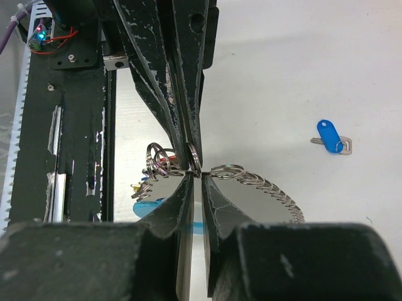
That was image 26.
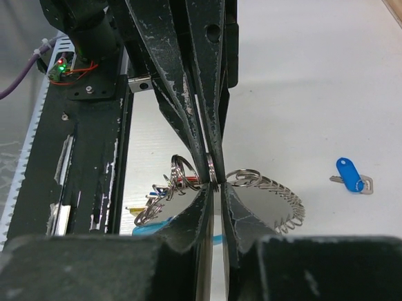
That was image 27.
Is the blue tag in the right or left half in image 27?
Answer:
right
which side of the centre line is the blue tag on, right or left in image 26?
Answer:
right
